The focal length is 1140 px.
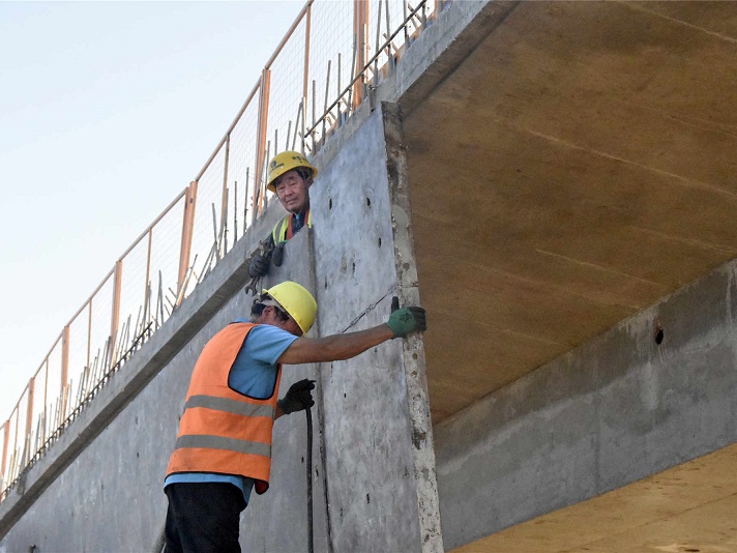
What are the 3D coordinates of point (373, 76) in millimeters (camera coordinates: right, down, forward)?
(33, -1422, 8072)

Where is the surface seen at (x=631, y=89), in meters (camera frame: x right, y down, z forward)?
(1.69, -1.20, 7.34)

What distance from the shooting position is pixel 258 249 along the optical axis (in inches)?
351

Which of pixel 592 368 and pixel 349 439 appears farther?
pixel 592 368

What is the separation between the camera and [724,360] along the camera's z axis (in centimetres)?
882

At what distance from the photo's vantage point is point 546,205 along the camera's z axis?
8.46 m

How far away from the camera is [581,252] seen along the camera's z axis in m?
9.05

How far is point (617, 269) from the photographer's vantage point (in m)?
9.20

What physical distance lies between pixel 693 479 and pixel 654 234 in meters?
2.21

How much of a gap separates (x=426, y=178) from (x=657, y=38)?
1992 mm

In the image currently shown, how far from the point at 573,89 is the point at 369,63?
1.52m

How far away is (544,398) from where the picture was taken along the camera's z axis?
10.7 meters

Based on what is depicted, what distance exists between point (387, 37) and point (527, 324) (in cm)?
321

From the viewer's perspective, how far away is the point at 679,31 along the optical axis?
6835mm

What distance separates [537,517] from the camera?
1062 cm

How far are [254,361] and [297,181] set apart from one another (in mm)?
2530

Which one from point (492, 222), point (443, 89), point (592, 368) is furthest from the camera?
point (592, 368)

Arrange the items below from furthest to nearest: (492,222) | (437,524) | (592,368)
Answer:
(592,368), (492,222), (437,524)

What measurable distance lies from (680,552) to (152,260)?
657 cm

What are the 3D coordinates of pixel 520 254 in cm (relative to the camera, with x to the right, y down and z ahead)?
(121, -18, 906)

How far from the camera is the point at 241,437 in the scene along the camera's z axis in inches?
261

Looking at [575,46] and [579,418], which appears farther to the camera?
[579,418]

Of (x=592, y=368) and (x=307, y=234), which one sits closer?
(x=307, y=234)
